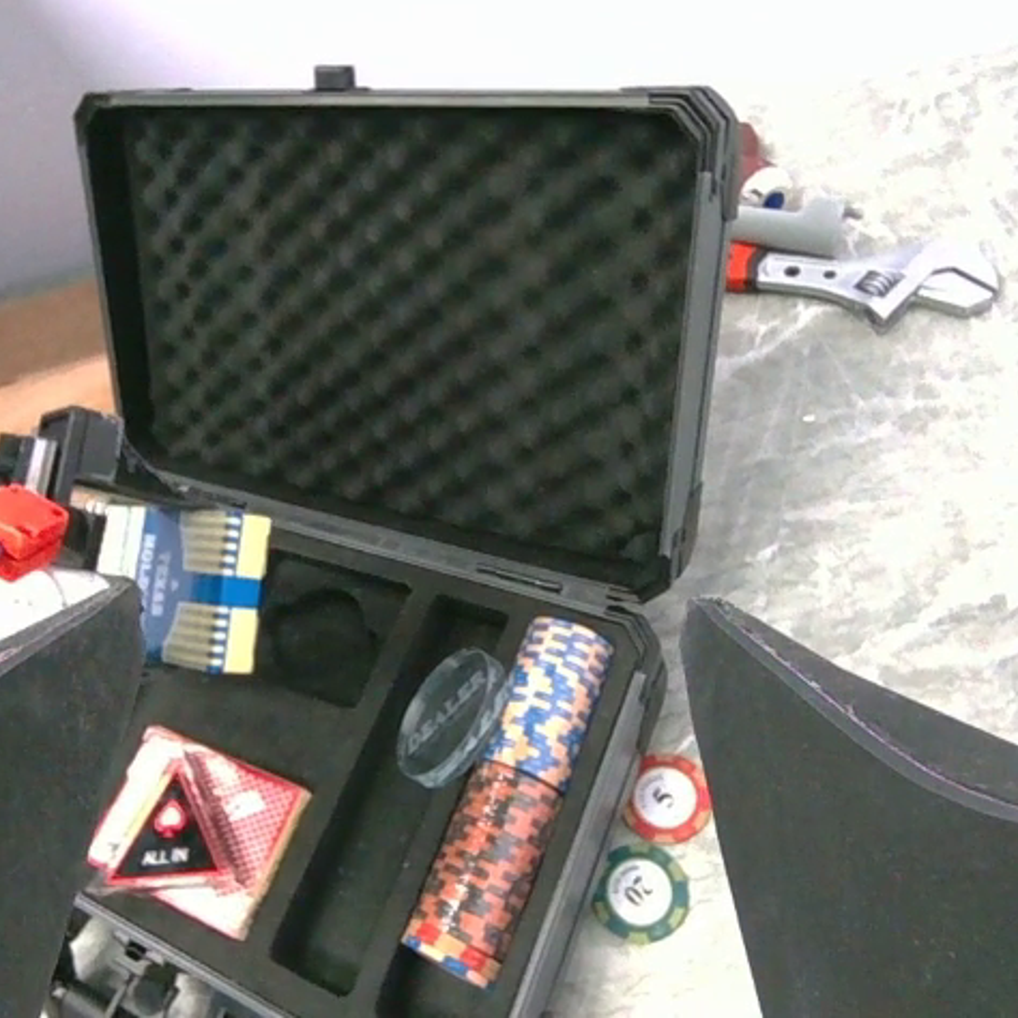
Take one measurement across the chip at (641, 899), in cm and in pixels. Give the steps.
Physical span ≈ 4.0 cm
Edge pixels: (626, 939), (661, 849)
Span in pixels = √((661 - 626)² + (939 - 849)²) = 97 px
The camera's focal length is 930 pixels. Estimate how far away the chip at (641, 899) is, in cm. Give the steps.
Distance from the camera = focal length · physical span / span in pixels = 930 · 4.0 / 97 = 38.4 cm
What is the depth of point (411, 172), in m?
0.417
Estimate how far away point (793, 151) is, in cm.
60.7
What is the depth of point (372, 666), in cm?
45.5
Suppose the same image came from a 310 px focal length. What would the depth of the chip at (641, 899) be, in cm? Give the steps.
Distance from the camera = focal length · physical span / span in pixels = 310 · 4.0 / 97 = 12.8 cm
